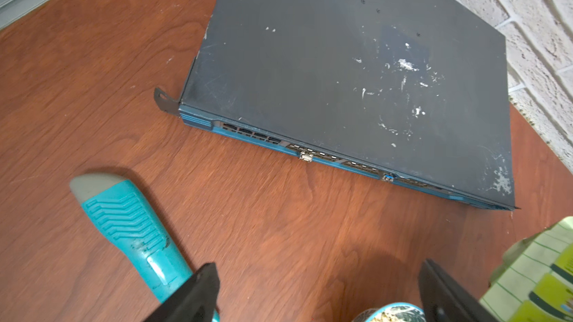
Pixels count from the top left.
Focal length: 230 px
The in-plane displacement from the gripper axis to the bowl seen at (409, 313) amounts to 0.089 m right and 0.164 m down.
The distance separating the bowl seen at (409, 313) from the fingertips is 0.199 m.
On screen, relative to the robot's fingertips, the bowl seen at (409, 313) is lower.
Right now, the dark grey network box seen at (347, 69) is 0.202 m from the gripper tips.
